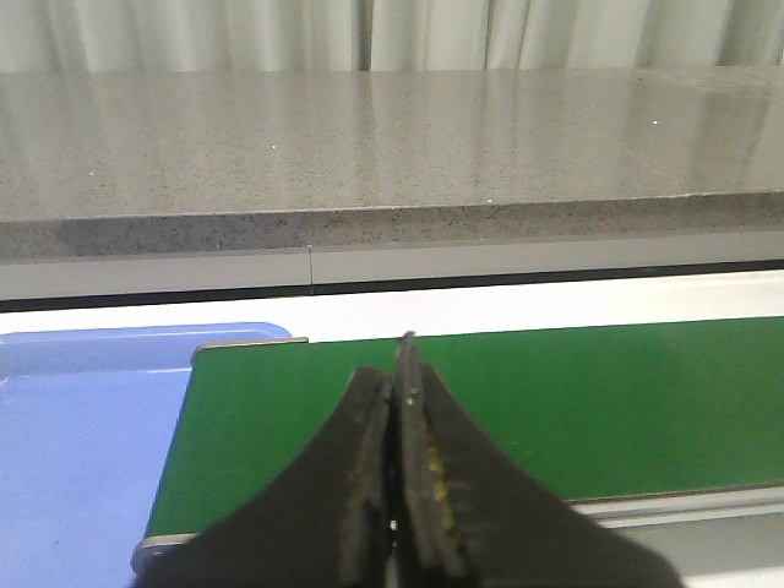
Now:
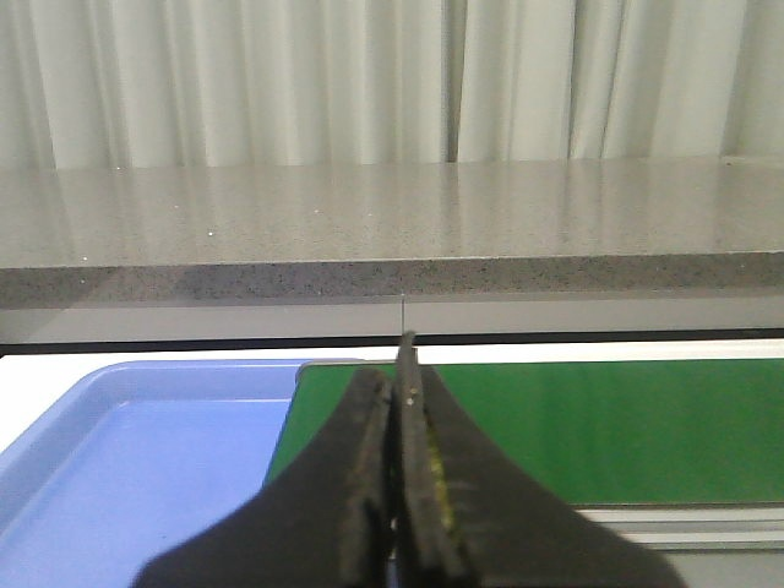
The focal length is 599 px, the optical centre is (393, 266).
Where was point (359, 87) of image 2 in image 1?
out of view
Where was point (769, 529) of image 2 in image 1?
[647, 516]
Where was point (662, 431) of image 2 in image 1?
[555, 415]
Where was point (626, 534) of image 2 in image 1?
hidden
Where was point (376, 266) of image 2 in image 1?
[279, 218]
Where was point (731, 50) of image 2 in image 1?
out of view
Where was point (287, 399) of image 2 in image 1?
[187, 369]
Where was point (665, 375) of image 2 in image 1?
[563, 346]
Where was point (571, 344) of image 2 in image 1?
[479, 289]
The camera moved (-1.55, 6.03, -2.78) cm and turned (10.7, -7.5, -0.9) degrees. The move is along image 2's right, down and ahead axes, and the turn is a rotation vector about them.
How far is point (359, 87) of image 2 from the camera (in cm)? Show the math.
In image 1: out of view, so can't triangulate
Estimated depth ≈ 113.9 cm
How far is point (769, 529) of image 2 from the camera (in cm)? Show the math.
In image 1: (647, 516)
Lens distortion: small
With the camera's turn undone = (647, 516) rotated by (-10.7, 7.5, 0.9) degrees = (775, 691)
Disparity in y = 691 - 529 = 162 px
Pixels from centre = 691 - 266 = 425 px
Depth = (focal length · move down - pixels from centre · move ahead) / disparity = (599 · 6.03 - 425 · (-2.78)) / 162 = (3611.97 - (-1181.5)) / 162 = 4793.47 / 162 = 29.6 cm
